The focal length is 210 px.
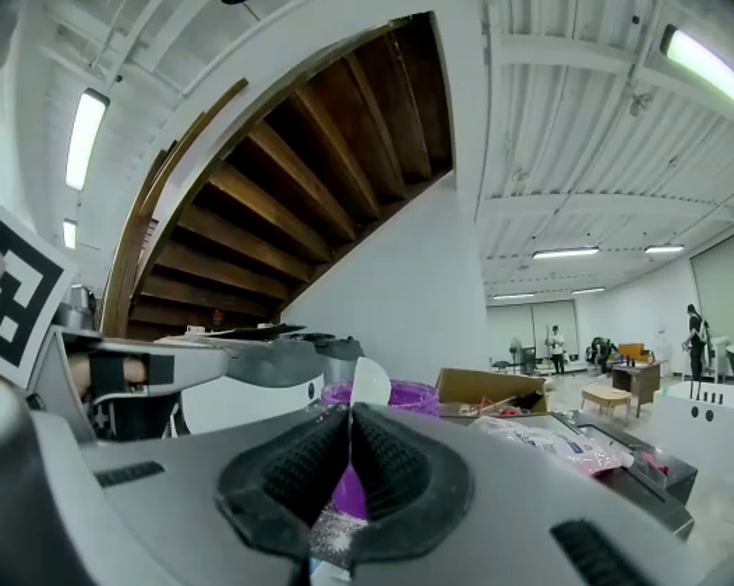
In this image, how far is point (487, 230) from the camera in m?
2.693

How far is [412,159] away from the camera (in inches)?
55.96

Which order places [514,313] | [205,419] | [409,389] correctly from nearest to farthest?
[409,389]
[205,419]
[514,313]

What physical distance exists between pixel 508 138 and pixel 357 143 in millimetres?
1251

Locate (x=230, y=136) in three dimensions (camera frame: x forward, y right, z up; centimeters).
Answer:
(66.1, -55.3, 66.3)

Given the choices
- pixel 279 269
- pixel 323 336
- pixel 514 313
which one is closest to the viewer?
pixel 323 336

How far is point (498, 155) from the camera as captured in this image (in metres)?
1.494

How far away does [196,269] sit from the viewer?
105.0cm

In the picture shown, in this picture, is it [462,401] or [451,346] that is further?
[451,346]

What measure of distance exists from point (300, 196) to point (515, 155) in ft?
5.996

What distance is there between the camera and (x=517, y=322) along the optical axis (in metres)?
4.109

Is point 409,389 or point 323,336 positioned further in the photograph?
point 323,336

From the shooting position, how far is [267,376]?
464 mm

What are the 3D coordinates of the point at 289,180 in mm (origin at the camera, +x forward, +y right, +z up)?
(1023, -411, 612)

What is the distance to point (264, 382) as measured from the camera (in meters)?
0.448

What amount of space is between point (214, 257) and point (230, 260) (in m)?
0.125

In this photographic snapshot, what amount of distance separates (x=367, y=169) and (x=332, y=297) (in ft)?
3.406

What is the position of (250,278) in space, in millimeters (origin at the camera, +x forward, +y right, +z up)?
(1458, -880, 117)

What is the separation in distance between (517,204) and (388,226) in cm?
159.6

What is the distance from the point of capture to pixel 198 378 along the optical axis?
0.375ft

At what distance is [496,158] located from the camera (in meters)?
1.530

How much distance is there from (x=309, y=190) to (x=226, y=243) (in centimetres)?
57.0
